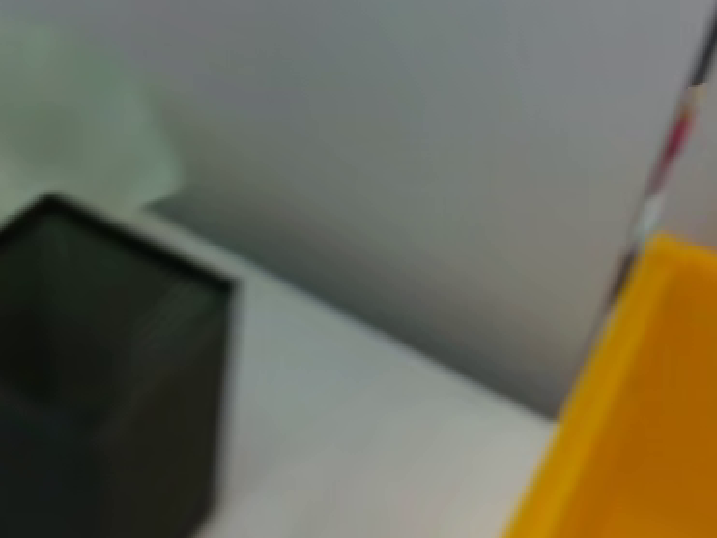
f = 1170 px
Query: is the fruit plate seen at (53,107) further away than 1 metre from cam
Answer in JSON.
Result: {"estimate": false}
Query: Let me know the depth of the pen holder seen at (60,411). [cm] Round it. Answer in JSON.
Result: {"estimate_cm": 32}
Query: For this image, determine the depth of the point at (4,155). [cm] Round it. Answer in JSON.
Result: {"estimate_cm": 54}
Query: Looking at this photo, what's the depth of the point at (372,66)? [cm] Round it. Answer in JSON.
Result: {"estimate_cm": 46}
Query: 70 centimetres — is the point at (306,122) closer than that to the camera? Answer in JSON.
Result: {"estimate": true}
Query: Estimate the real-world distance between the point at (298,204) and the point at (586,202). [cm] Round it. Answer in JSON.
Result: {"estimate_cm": 14}
